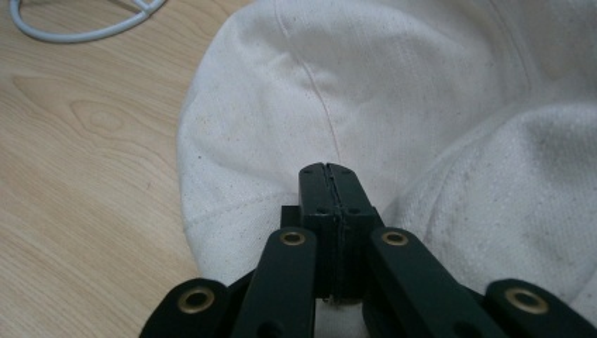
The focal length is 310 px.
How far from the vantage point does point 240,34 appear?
0.16 meters

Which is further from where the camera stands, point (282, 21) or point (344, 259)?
point (282, 21)

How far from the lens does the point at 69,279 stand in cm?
14.5

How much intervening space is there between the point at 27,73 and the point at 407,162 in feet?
0.85

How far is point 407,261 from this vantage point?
0.204 feet

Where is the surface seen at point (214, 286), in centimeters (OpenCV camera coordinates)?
(-1.6, 2.3, 6.0)

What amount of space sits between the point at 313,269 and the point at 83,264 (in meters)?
0.14

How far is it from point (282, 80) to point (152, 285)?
11.9 centimetres

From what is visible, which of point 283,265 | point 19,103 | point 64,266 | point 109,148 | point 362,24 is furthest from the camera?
point 19,103

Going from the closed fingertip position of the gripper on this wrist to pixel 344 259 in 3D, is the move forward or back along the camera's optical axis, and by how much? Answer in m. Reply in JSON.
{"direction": "back", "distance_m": 0.035}

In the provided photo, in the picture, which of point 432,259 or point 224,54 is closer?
point 432,259

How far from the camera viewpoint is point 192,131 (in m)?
0.14

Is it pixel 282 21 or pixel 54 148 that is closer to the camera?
pixel 282 21

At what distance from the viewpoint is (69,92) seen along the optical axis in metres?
0.20

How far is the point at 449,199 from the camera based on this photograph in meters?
0.10

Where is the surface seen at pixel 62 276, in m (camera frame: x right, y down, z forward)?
(-0.113, 0.052, 0.146)

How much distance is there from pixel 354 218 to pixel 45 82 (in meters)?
0.24

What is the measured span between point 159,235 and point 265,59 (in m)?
0.11

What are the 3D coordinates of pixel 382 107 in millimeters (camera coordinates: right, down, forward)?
(38, -28, 139)

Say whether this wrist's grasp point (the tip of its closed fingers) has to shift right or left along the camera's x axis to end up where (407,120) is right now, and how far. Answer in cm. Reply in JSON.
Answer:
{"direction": "right", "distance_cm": 3.8}

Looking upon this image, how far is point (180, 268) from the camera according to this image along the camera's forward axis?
0.480ft

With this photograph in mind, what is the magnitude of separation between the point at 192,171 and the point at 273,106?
0.05m

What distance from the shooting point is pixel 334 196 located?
0.296 ft

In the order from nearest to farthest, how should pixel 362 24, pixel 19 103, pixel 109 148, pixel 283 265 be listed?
pixel 283 265 < pixel 362 24 < pixel 109 148 < pixel 19 103

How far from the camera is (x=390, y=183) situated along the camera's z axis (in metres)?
0.14

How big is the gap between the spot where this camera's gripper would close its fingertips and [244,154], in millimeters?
43

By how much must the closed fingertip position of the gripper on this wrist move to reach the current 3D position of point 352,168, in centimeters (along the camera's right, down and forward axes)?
(1.8, -0.7, 3.8)
